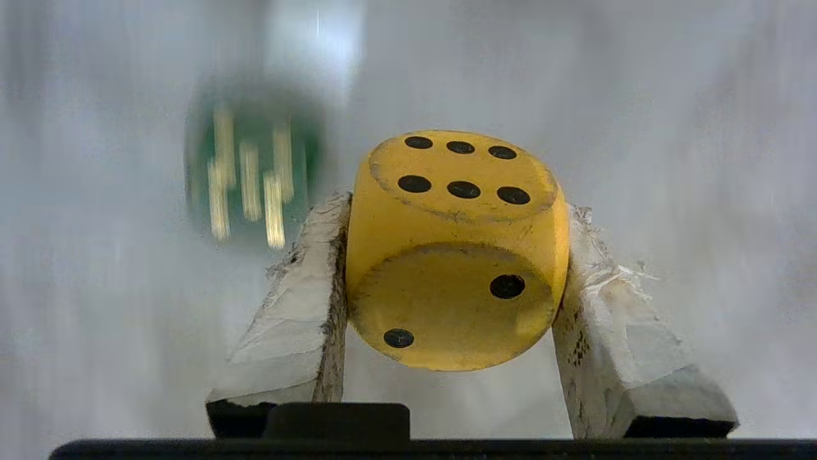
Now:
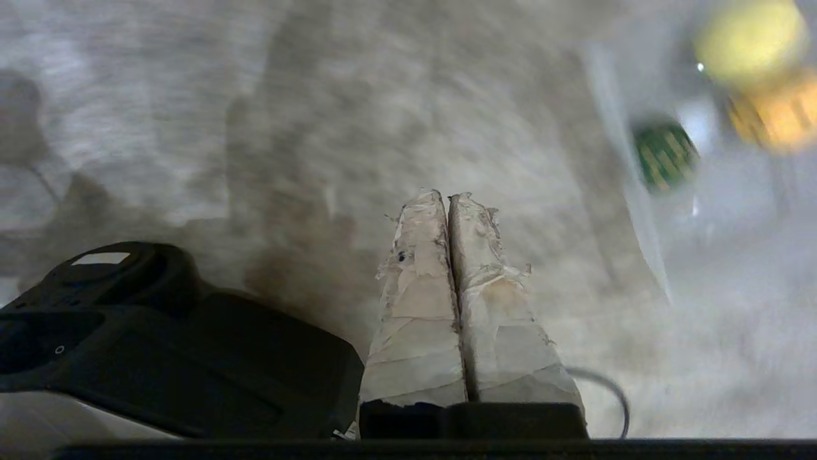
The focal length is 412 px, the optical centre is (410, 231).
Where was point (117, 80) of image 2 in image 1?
out of view
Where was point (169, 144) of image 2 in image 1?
out of view
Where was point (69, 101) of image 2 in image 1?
out of view
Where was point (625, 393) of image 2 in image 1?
out of view
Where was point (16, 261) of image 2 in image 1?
out of view
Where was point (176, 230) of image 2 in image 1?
out of view
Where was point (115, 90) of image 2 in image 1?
out of view
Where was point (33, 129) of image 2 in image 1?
out of view
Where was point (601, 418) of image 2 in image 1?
out of view
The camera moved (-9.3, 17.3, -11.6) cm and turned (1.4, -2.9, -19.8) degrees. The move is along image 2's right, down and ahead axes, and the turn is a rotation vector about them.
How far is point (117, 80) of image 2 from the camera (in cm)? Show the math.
Match in image 1: out of view, so can't triangulate
Estimated depth ≈ 39.2 cm
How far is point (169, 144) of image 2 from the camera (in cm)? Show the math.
Match in image 1: out of view, so can't triangulate
Estimated depth ≈ 42.0 cm
